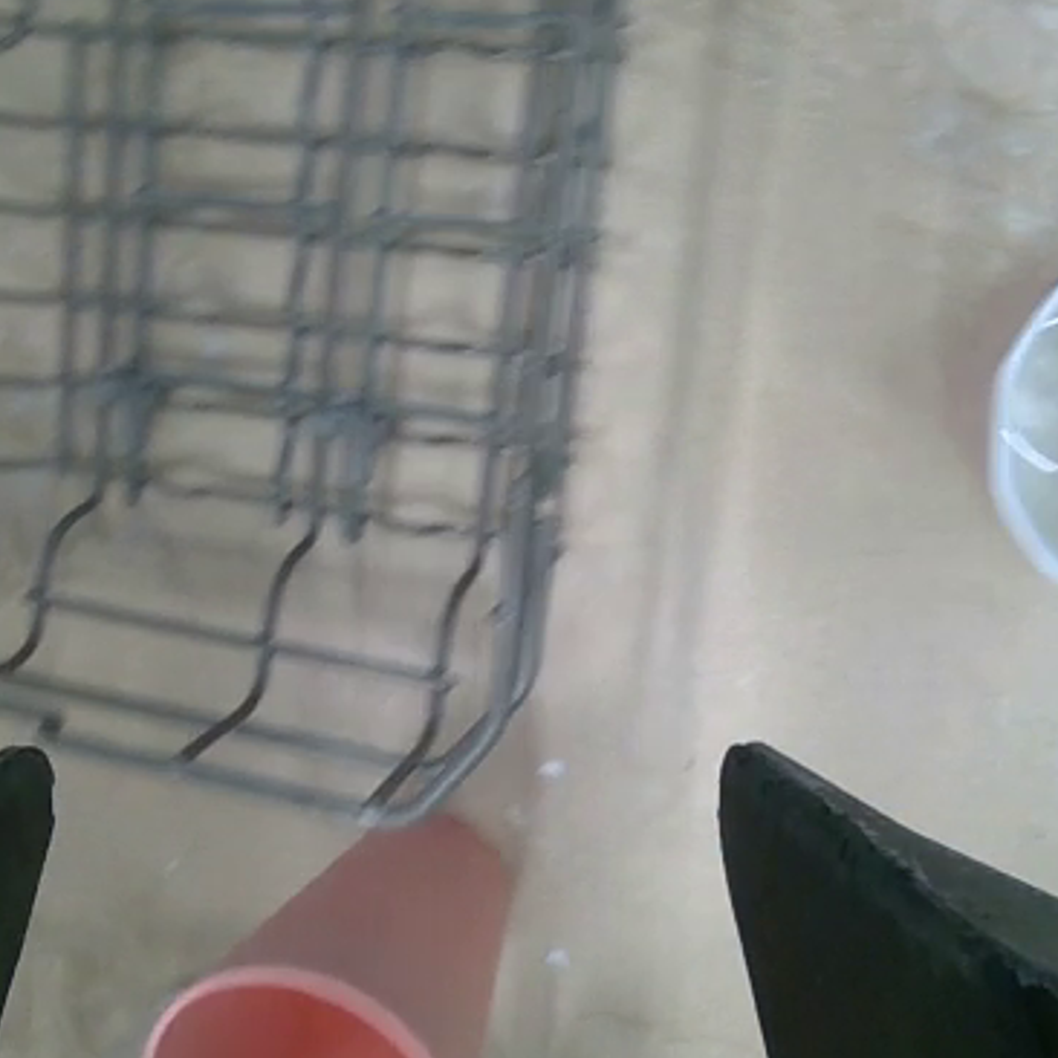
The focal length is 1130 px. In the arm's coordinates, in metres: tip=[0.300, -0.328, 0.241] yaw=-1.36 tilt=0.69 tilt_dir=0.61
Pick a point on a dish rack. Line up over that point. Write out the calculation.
Dish rack: pixel (67, 342)
Spot straight below the gripper: (626, 524)
Gap right in the image: about -0.198 m
Gap up in the image: about 0.056 m
Image right, in the arm's axes = (cos(yaw), sin(yaw)) = (cos(-1.36), sin(-1.36)) = (0.209, -0.978)
Image up, in the arm's axes = (-sin(yaw), cos(yaw)) = (0.978, 0.209)
Move = gap right * image right + gap up * image up = -0.198 * (0.209, -0.978) + 0.056 * (0.978, 0.209) = (0.013, 0.205) m
Goal = tip + move = (0.300, -0.328) + (0.013, 0.205) = (0.313, -0.123) m
Length of the move = sqrt(0.013^2 + 0.205^2) = 0.205 m
Lined up already (within 0.02 m)? 0.205 >= 0.02, so no
